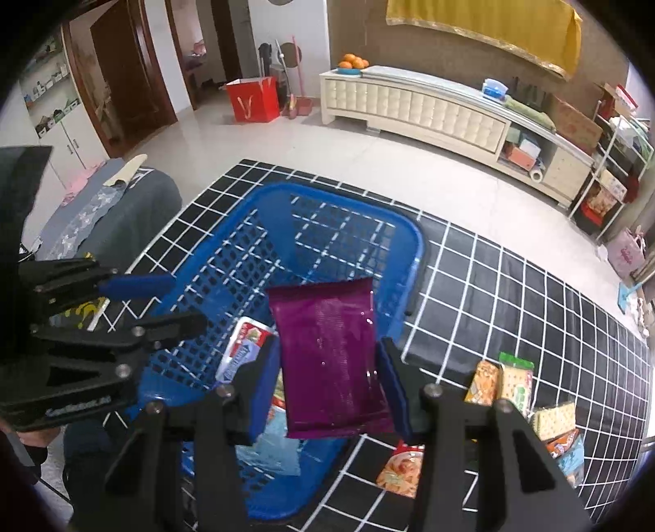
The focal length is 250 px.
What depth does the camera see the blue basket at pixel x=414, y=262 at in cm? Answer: 16.7 cm
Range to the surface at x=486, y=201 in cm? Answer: 94.3 cm
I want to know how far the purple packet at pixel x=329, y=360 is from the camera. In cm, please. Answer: 10.9 cm
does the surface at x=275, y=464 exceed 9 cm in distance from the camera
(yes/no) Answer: yes
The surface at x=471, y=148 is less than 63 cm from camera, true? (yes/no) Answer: no
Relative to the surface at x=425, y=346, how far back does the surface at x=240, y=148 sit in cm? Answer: 102.1 cm
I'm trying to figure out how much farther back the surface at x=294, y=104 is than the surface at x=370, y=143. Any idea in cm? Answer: 23.2 cm
